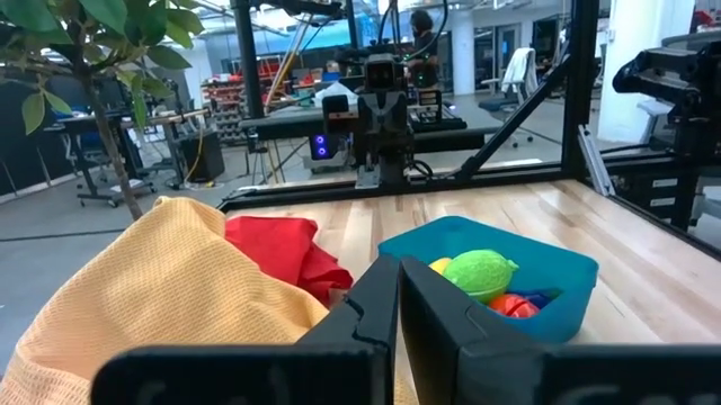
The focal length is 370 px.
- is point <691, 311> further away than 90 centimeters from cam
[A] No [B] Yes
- A
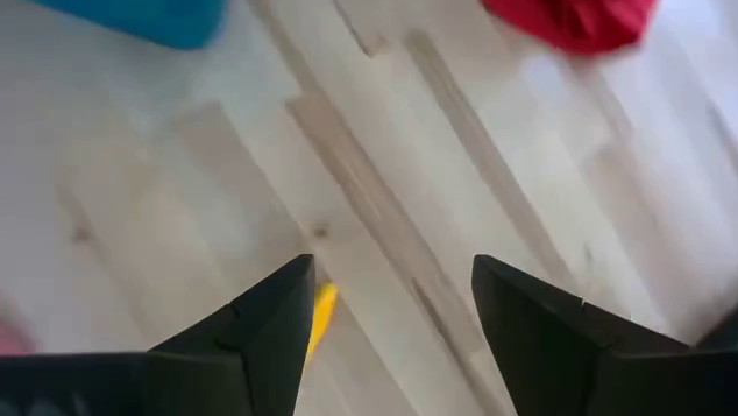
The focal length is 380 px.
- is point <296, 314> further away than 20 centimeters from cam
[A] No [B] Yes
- A
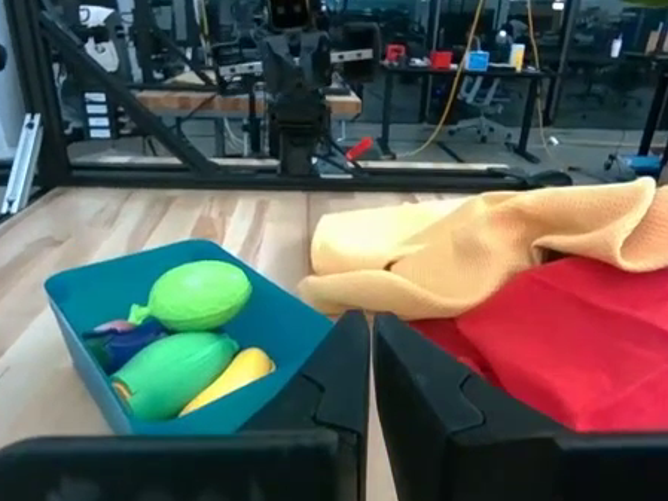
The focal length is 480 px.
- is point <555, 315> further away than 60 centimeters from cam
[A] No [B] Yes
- A
